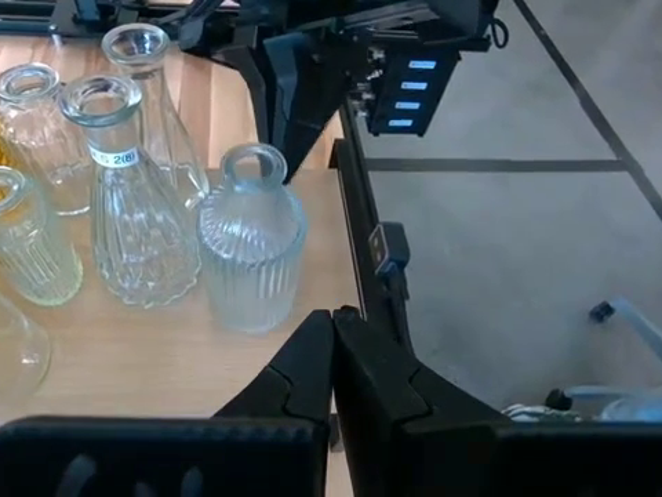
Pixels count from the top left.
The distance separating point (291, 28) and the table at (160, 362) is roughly 20.6 cm.
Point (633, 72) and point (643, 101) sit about 26.1 cm from each other.
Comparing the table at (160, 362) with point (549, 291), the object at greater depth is point (549, 291).
